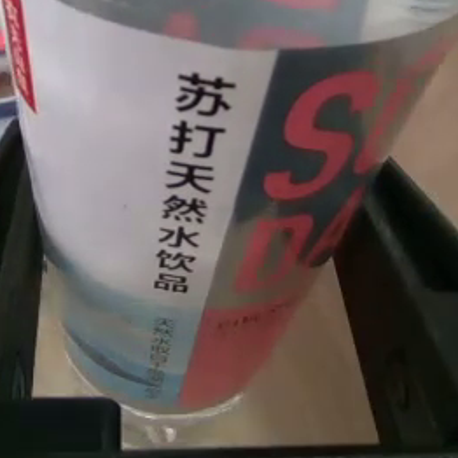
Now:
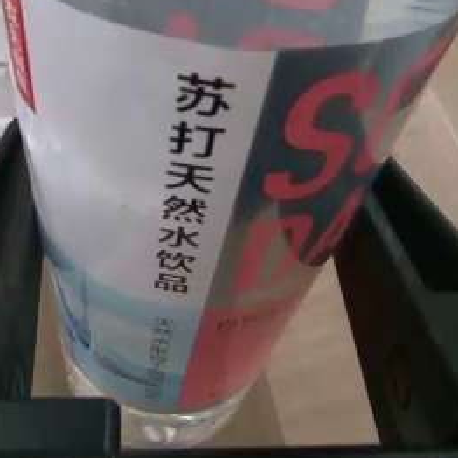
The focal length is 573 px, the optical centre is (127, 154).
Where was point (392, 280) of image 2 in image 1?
on the gripper
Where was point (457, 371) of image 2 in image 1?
on the gripper
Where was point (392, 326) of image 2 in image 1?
on the gripper
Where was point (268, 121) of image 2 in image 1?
on the gripper
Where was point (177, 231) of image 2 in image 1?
on the gripper
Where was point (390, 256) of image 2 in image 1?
on the gripper
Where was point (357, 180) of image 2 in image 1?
on the gripper
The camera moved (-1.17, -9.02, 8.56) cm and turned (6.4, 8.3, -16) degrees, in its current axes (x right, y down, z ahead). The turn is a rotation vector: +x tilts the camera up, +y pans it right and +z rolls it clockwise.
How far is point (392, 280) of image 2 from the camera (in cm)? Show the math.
In image 1: it moves with the camera, so can't triangulate
Depth ≈ 8.3 cm
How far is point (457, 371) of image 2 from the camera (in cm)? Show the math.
In image 1: it moves with the camera, so can't triangulate
Depth ≈ 6.7 cm
